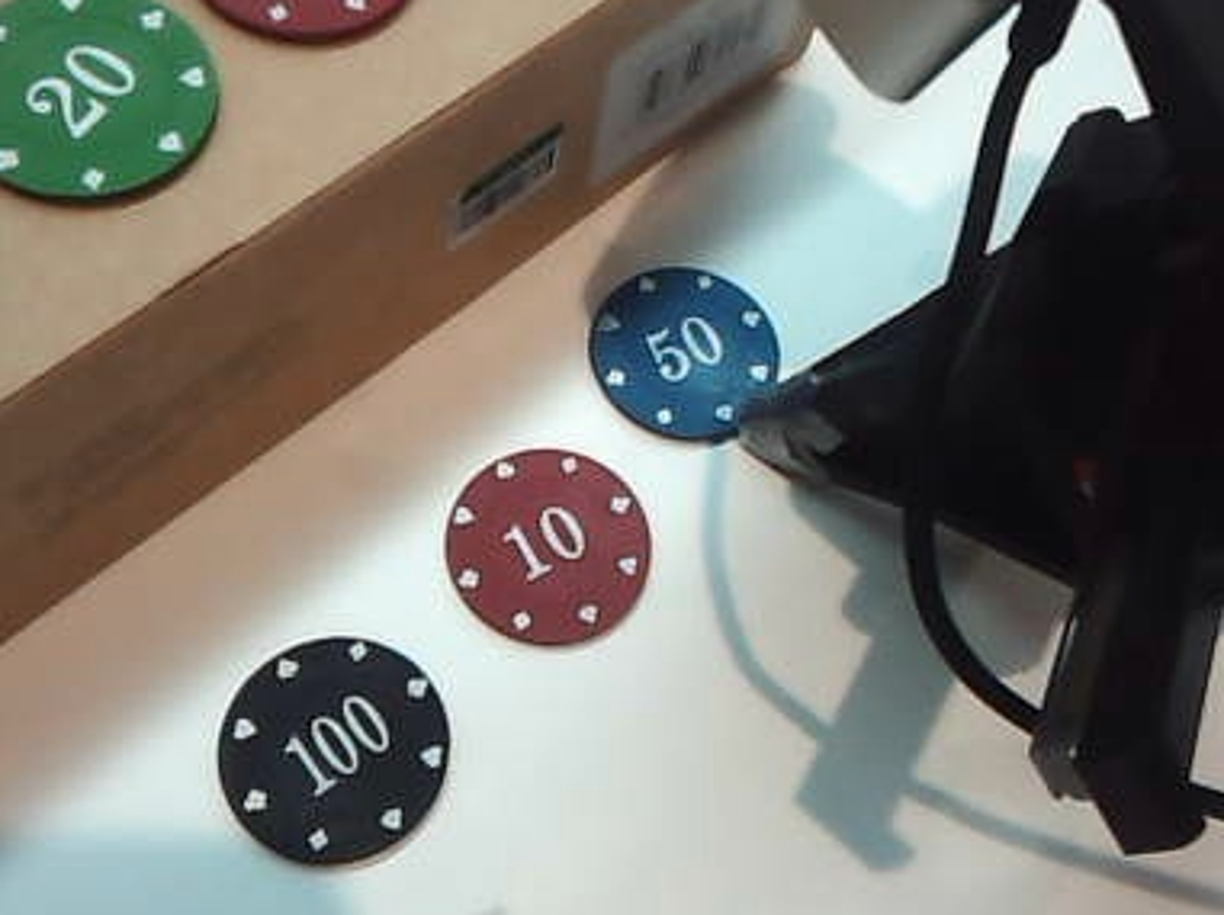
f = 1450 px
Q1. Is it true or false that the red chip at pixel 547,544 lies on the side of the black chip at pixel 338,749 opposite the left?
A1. True

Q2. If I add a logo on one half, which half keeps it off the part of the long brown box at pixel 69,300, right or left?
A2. Right

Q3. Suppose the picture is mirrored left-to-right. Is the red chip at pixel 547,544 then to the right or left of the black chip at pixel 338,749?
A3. Left

